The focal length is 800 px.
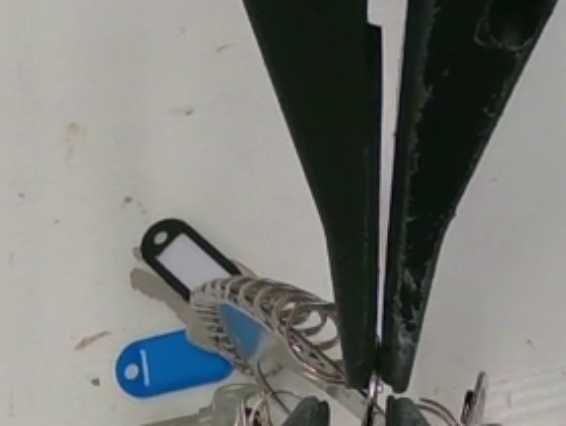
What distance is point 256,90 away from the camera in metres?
0.326

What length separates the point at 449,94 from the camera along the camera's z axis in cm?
11.1

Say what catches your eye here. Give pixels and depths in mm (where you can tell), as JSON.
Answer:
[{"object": "small silver keys", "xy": [216, 412], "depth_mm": 287}, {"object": "silvery-grey coiled metal keyring", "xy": [283, 319]}]

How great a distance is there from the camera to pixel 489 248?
11.04 inches

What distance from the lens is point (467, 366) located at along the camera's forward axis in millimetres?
270

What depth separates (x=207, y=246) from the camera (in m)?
0.307

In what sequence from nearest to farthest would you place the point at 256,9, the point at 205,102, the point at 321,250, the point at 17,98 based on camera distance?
1. the point at 256,9
2. the point at 321,250
3. the point at 205,102
4. the point at 17,98

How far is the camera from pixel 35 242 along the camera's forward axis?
0.332 metres

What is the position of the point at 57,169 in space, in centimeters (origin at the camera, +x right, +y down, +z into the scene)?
(-9.1, -1.7, 33.9)

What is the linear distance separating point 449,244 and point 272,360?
0.076 m

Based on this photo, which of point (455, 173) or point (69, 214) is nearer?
point (455, 173)

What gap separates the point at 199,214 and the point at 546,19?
0.225 meters

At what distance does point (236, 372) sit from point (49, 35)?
172 mm

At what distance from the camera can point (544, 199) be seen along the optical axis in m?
0.281

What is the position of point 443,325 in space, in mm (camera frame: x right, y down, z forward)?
(57, 40, 276)

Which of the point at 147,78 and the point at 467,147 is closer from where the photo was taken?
the point at 467,147

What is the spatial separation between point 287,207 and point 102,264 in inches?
3.03

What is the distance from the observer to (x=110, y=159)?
334 millimetres
